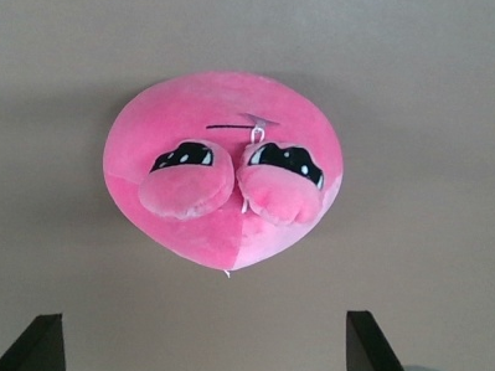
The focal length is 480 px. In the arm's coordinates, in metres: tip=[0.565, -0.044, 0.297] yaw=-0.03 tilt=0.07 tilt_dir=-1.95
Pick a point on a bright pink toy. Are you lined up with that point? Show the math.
Bright pink toy: pixel (222, 161)
Going straight down, the gripper lands at: (222, 209)
Gap right in the picture ≈ 0.000 m
Gap up in the picture ≈ 0.025 m
Picture right, in the arm's axes = (cos(yaw), sin(yaw)) = (cos(-0.03), sin(-0.03)) = (1.000, -0.030)
Picture up, in the arm's axes = (-sin(yaw), cos(yaw)) = (0.030, 1.000)
Move = gap right · picture right + gap up · picture up = 0.000 · (1.000, -0.030) + 0.025 · (0.030, 1.000) = (0.001, 0.025) m
Target = tip + move = (0.565, -0.044) + (0.001, 0.025) = (0.566, -0.019) m
Distance to move = √(0.001² + 0.025²) = 0.025 m
Lined up (within 0.02 m)? 0.025 ≥ 0.02, so no
